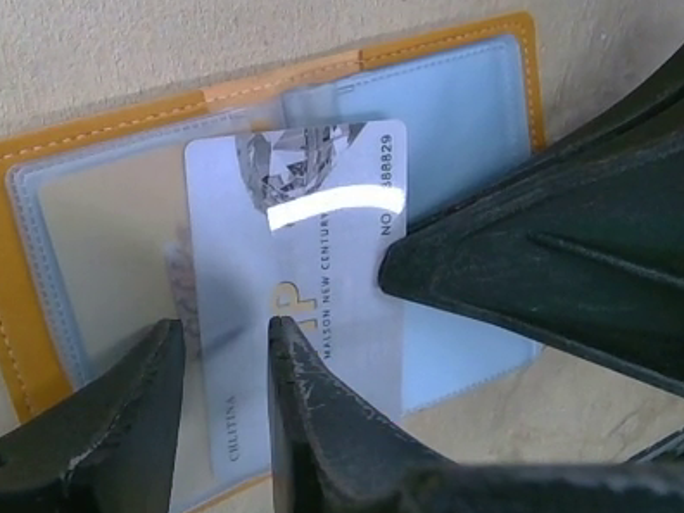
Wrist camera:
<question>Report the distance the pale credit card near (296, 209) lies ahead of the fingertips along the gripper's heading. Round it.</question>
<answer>Estimated 0.03 m.</answer>
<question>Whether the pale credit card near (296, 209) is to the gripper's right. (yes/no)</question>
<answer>Yes.</answer>
